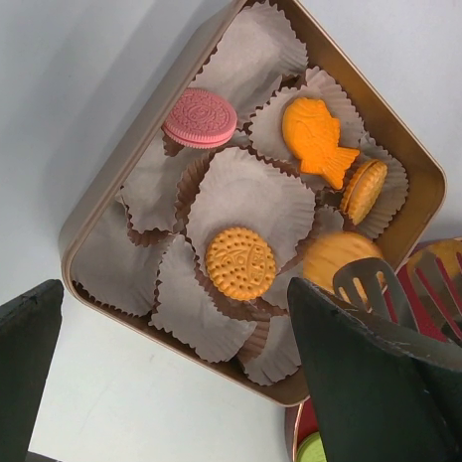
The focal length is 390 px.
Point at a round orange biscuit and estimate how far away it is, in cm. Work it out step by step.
Position in the image: (240, 262)
Edges: (213, 237), (267, 290)
Size in the image = √((267 − 213)² + (290 − 237)²) = 76 px
True size ≈ 4.9 cm
Distance = focal length × true size / size in the image = 390 × 4.9 / 76 = 25.1 cm
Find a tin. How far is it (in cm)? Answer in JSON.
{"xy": [404, 139], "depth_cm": 23.6}
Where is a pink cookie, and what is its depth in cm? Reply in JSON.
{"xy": [199, 117], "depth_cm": 21.7}
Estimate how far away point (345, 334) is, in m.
0.10
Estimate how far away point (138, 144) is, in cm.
18.5
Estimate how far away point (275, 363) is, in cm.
27.2
